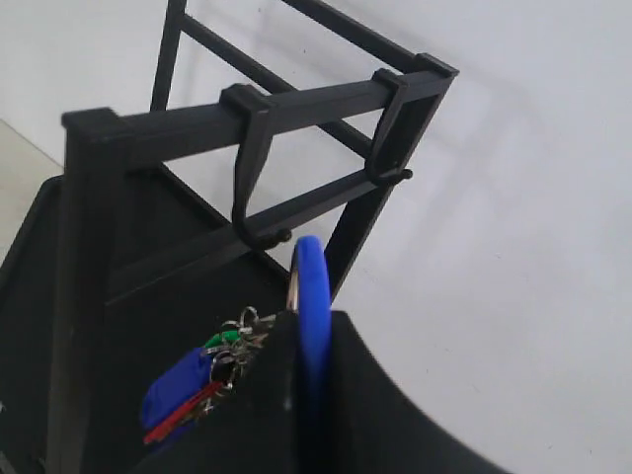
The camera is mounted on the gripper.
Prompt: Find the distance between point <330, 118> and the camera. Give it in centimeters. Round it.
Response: Approximately 19 cm.

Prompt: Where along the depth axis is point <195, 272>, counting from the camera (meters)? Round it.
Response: Approximately 0.18 m.

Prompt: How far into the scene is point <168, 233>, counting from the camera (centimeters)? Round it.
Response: Approximately 41 cm.

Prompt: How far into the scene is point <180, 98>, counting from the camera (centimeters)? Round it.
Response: Approximately 54 cm.

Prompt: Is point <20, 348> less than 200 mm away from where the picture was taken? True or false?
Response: False.

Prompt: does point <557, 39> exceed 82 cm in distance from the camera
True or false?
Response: False.

